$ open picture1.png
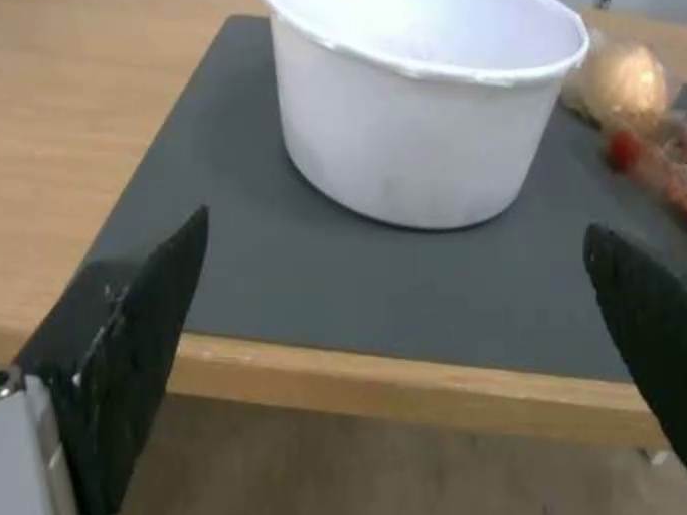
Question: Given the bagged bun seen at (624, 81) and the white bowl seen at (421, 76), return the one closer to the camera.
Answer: The white bowl.

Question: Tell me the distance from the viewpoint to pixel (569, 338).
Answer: 270 millimeters.

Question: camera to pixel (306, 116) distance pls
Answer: 313 millimeters.

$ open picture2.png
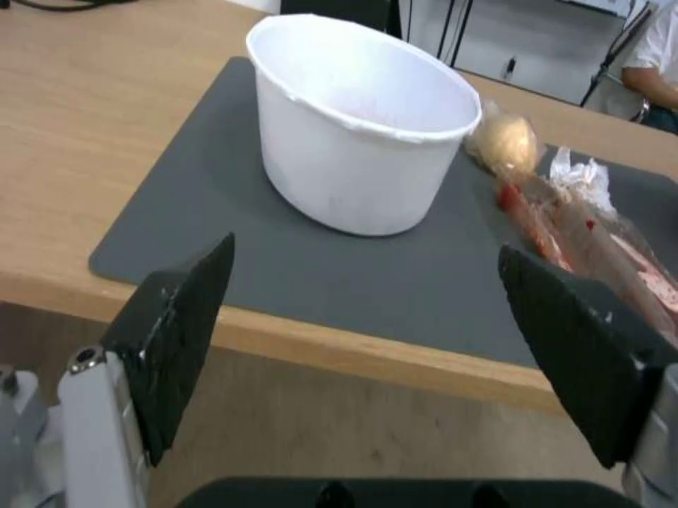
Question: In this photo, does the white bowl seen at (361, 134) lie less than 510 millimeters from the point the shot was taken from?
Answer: Yep.

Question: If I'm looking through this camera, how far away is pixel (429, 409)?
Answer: 1131 millimeters.

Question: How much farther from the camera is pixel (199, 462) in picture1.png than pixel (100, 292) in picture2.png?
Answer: 865 millimeters.

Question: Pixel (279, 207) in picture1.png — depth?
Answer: 326 millimeters.

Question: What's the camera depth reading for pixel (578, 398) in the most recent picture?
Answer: 89 millimeters.

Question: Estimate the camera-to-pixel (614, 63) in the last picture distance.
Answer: 1857 millimeters.

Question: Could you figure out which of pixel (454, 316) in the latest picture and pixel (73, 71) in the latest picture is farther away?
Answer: Pixel (73, 71) in the latest picture.

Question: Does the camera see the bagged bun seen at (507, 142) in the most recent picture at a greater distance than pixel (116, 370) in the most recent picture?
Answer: Yep.

